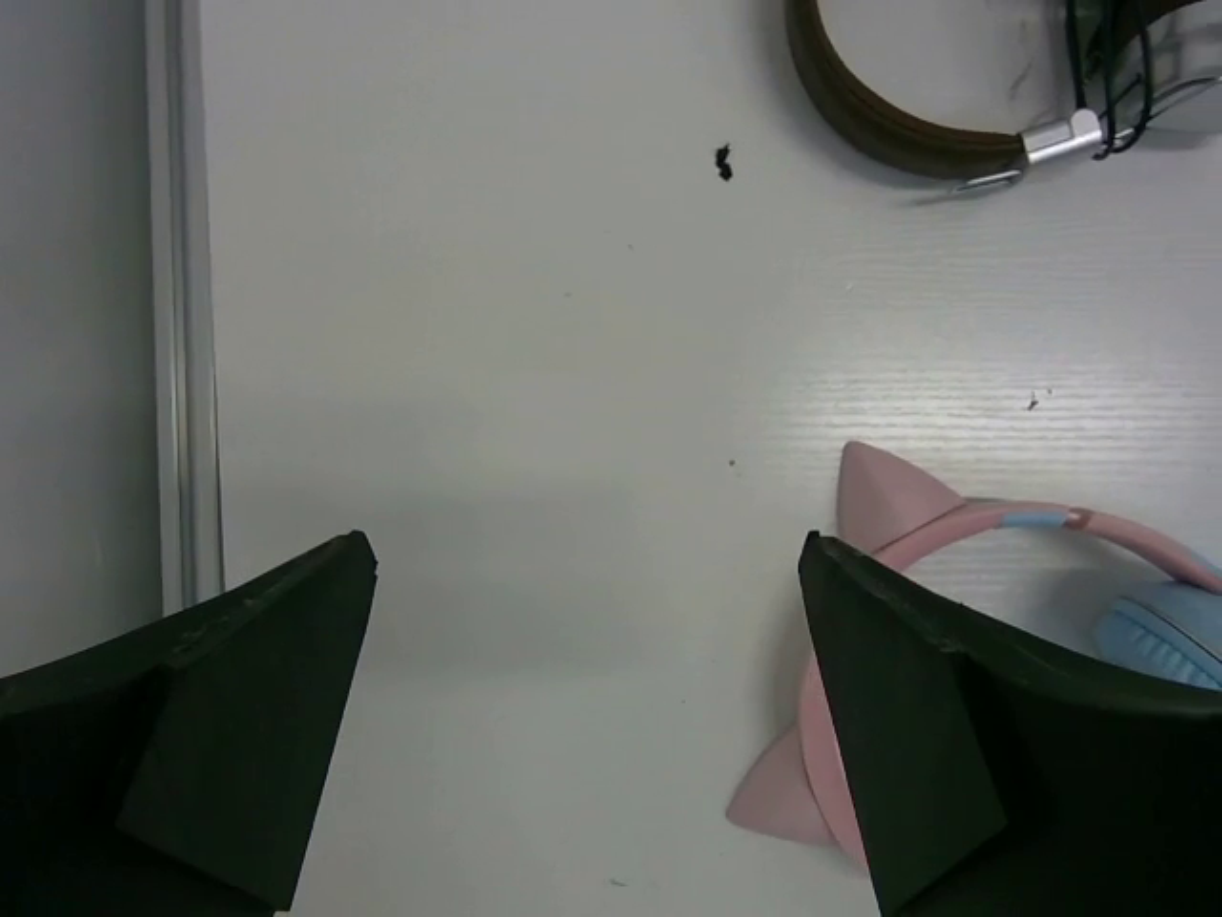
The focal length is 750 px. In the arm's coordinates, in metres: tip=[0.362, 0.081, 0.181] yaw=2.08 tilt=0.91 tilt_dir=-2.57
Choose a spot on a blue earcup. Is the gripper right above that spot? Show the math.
Blue earcup: at (1159, 631)
Going straight down, the gripper lands at: (633, 516)
Error right in the picture ≈ 0.186 m
Error up in the picture ≈ -0.038 m
Picture right, in the arm's axes = (cos(yaw), sin(yaw)) = (cos(2.08), sin(2.08)) = (-0.487, 0.873)
Picture up, in the arm's axes = (-sin(yaw), cos(yaw)) = (-0.873, -0.487)
Move = error right × picture right + error up × picture up = 0.186 × (-0.487, 0.873) + (-0.038) × (-0.873, -0.487) = (-0.057, 0.181) m
New position = tip + move = (0.362, 0.081) + (-0.057, 0.181) = (0.305, 0.262) m
Length of the move = √((-0.057)² + 0.181²) = 0.190 m
Lined up (within 0.02 m)? 0.190 ≥ 0.02, so no
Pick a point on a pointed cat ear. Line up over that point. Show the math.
Pointed cat ear: at (888, 497)
Going straight down, the gripper lands at: (633, 516)
Error right in the picture ≈ 0.107 m
Error up in the picture ≈ 0.008 m
Picture right, in the arm's axes = (cos(yaw), sin(yaw)) = (cos(2.08), sin(2.08)) = (-0.487, 0.873)
Picture up, in the arm's axes = (-sin(yaw), cos(yaw)) = (-0.873, -0.487)
Move = error right × picture right + error up × picture up = 0.107 × (-0.487, 0.873) + 0.008 × (-0.873, -0.487) = (-0.059, 0.090) m
New position = tip + move = (0.362, 0.081) + (-0.059, 0.090) = (0.303, 0.171) m
Length of the move = √((-0.059)² + 0.090²) = 0.108 m
Lined up before moving (within 0.02 m)? 0.108 ≥ 0.02, so no
